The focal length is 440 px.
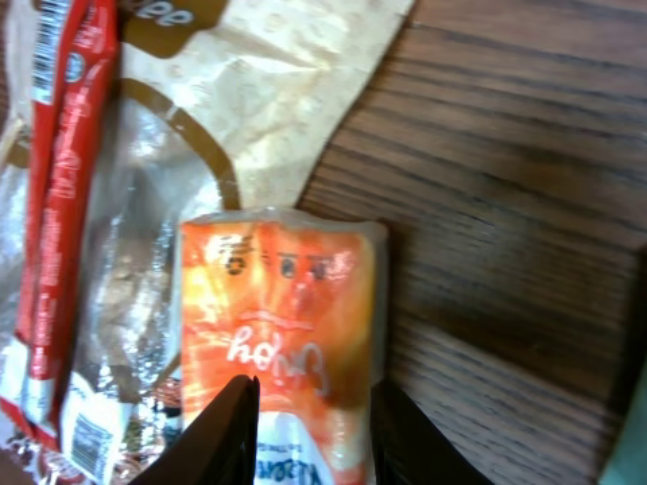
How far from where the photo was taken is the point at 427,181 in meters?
0.113

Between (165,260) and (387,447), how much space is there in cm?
8.7

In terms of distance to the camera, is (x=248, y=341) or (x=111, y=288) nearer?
(x=248, y=341)

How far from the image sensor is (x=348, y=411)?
10.1 centimetres

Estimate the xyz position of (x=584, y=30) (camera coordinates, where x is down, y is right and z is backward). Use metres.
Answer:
(-0.047, 0.057, -0.095)

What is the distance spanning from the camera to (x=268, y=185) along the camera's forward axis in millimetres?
123

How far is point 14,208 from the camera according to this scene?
0.171 meters

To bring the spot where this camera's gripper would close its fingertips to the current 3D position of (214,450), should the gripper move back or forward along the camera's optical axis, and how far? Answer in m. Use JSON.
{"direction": "back", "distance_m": 0.031}

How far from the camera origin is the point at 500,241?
0.107m

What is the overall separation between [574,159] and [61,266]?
5.51 inches

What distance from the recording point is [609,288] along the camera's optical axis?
0.098m

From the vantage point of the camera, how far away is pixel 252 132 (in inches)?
4.55

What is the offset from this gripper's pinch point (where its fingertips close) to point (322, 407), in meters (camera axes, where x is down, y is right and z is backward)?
(0.004, 0.001, -0.007)

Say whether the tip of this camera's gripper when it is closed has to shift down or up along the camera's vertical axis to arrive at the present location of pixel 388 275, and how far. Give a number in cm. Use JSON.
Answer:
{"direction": "up", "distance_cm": 2.5}

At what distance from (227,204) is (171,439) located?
79mm

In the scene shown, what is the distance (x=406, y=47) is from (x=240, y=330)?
8.3 centimetres

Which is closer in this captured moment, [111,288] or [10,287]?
[111,288]

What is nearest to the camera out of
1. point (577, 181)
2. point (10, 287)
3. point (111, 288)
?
point (577, 181)

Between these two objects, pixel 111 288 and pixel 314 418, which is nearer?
pixel 314 418

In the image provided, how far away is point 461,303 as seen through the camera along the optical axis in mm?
113

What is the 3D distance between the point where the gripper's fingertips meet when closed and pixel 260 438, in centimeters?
2.2

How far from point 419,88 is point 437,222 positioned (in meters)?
0.035

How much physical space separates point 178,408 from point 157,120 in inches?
3.50

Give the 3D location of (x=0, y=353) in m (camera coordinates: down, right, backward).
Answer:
(0.040, -0.117, -0.155)

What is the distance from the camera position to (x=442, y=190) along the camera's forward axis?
0.368 feet

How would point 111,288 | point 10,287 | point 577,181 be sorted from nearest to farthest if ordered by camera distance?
point 577,181
point 111,288
point 10,287

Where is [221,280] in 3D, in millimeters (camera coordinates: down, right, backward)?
(10, -25, -108)
